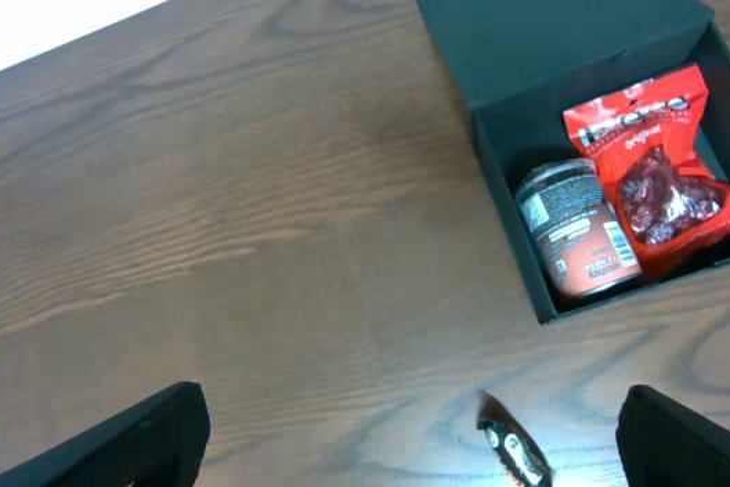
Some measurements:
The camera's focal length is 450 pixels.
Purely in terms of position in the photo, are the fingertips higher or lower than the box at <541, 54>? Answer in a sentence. The fingertips are lower in the photo.
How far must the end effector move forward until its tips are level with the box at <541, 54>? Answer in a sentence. Only counting the approach direction, the box at <541, 54> is forward of the fingertip plane by 33.7 centimeters.
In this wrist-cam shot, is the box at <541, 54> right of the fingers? Yes
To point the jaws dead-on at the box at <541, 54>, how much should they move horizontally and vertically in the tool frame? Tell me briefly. Shift 11.1 centimeters right and 5.4 centimeters up.
